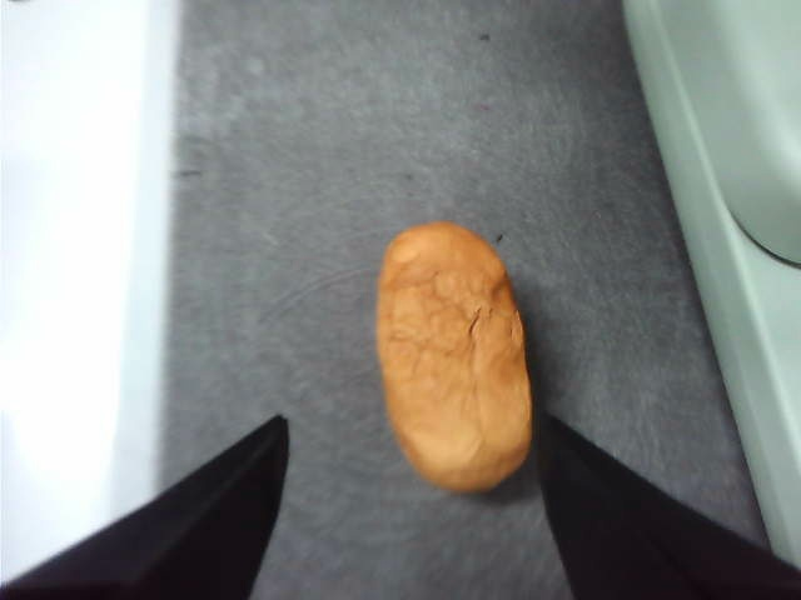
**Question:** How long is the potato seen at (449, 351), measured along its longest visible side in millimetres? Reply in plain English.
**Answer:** About 93 mm, I think.

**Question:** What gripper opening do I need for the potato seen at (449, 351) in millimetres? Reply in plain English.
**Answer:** Around 47 mm across.

